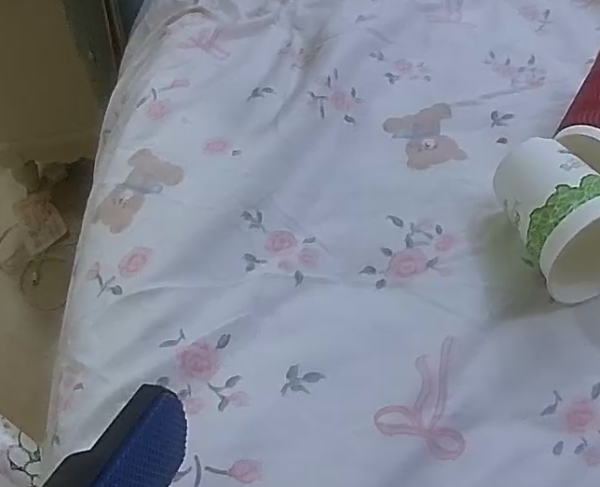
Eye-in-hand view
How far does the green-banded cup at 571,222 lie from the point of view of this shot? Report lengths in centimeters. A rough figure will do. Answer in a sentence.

It's about 27 centimetres away.

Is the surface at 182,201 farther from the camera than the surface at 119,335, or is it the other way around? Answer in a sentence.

The surface at 182,201 is further.

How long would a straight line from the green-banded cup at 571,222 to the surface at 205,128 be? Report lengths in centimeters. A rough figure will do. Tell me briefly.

25 centimetres

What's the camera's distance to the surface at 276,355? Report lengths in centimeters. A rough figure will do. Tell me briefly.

About 29 centimetres.

